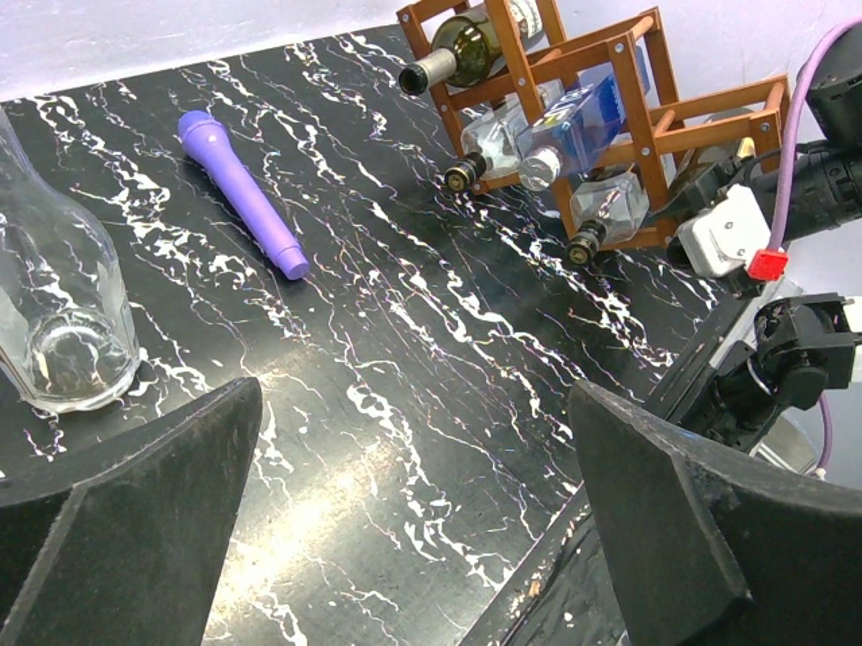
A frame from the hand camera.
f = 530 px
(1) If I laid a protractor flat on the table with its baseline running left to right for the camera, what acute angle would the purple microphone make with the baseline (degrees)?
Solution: 48
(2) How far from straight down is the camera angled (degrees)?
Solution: 40
